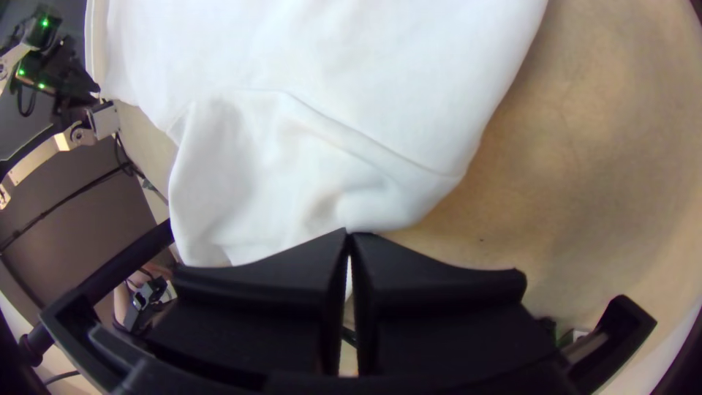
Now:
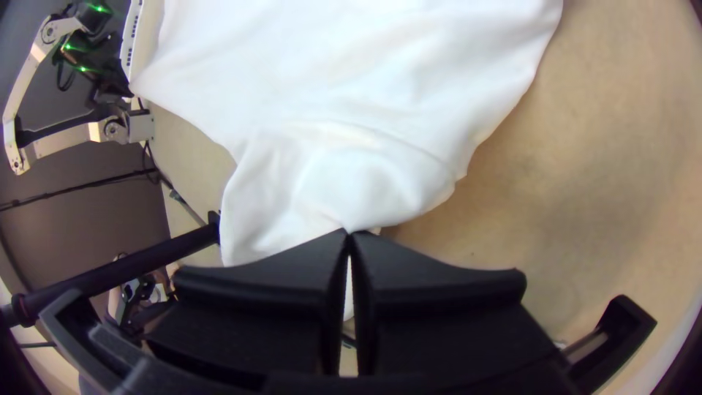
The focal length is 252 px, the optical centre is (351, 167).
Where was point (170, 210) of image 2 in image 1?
[149, 199]
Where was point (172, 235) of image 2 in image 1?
[157, 223]
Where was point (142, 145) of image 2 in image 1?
[114, 137]
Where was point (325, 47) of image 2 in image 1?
out of view
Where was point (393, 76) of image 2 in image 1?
out of view
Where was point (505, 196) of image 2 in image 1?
[528, 158]
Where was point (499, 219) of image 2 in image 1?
[518, 192]
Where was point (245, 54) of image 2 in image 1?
[171, 15]
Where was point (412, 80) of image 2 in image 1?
out of view
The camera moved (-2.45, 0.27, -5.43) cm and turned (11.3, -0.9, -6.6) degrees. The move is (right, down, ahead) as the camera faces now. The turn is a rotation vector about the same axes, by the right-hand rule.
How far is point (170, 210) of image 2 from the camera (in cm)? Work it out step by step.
In image 1: (149, 199)
Lens distortion: too large to triangulate
Estimated depth ≈ 42.3 cm
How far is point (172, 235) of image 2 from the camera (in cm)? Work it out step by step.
In image 1: (157, 223)
Lens distortion: too large to triangulate
Estimated depth ≈ 45.9 cm
